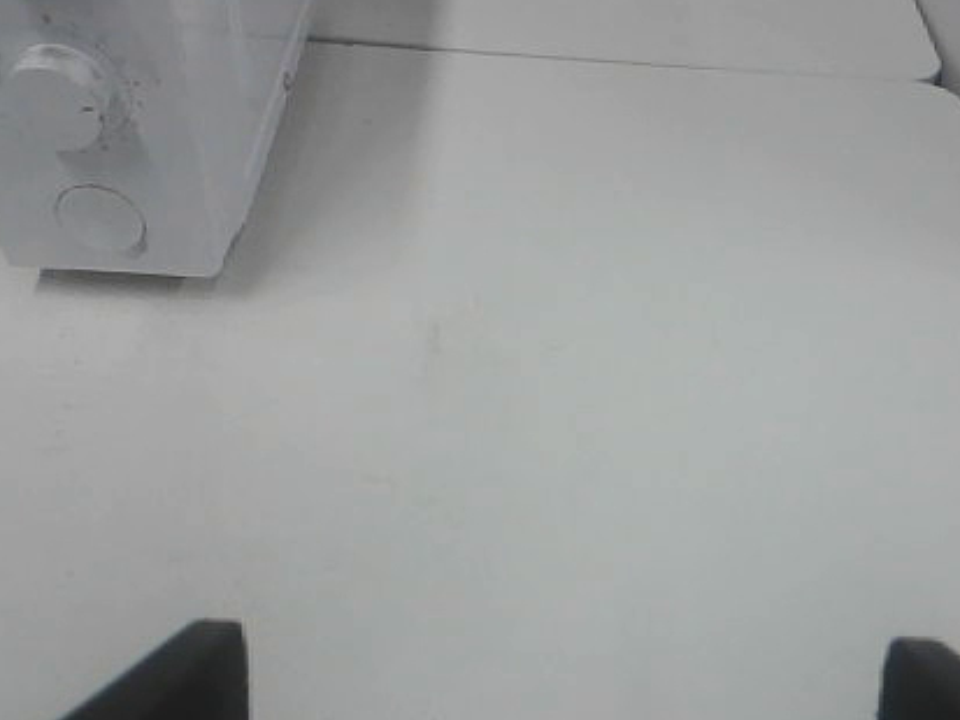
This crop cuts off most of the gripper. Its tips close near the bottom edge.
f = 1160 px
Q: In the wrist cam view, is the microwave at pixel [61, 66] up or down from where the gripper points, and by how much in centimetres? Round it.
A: 4 up
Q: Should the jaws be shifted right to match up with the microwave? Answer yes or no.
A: no
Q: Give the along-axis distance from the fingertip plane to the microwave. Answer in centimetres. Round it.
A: 35
